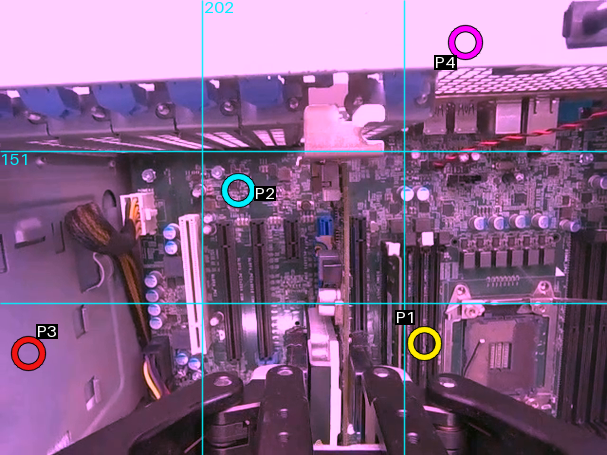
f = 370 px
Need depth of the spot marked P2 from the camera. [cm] Seen from the camera, the spot marked P2 lies at a depth of 22.8 cm.
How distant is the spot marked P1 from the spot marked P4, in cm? The spot marked P1 lies at a distance from the spot marked P4 of about 20.8 cm.
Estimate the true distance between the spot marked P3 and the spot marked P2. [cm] The spot marked P3 and the spot marked P2 sit about 13.0 cm from each other.
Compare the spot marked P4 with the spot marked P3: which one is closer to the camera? Comparing how far the spot marked P4 and the spot marked P3 are from the camera, the nearer is the spot marked P4.
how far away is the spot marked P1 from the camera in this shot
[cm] From the viewpoint of this photo, the spot marked P1 is 24.5 cm away.
